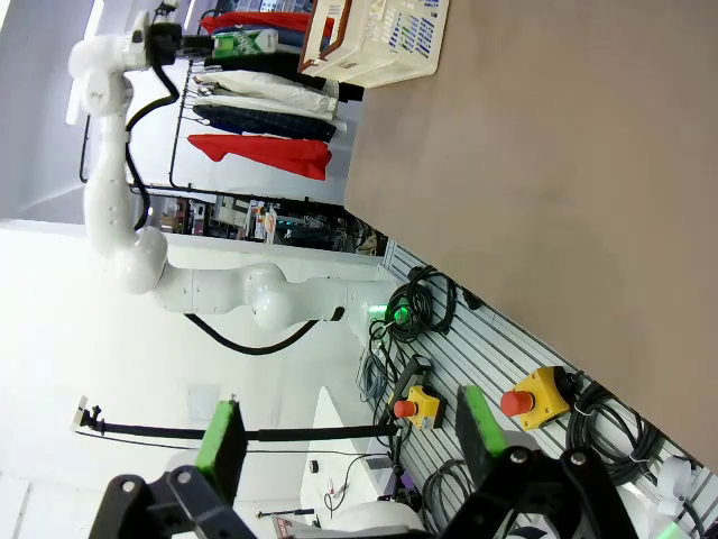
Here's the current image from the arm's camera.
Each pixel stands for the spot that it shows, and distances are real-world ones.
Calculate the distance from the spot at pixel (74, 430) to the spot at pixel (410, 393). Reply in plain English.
The distance is about 0.694 m.
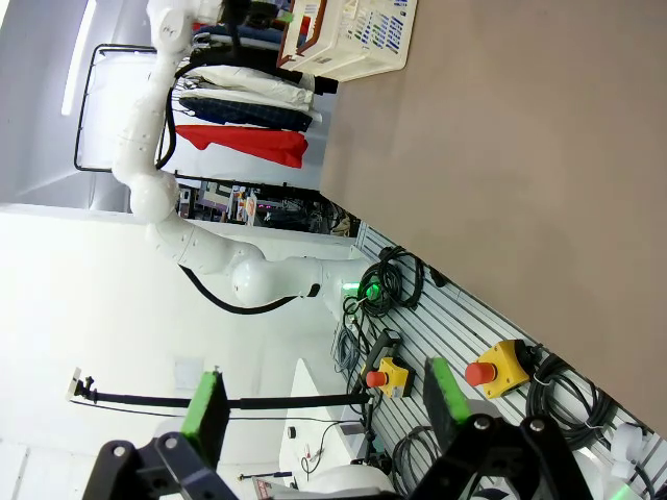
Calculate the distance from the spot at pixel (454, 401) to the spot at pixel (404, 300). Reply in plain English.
The distance is about 0.797 m.
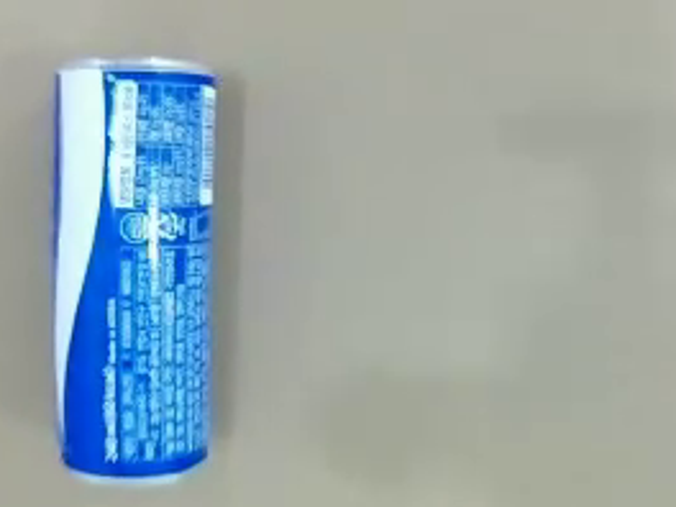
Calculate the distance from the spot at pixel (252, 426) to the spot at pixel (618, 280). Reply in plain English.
The distance is about 0.144 m.
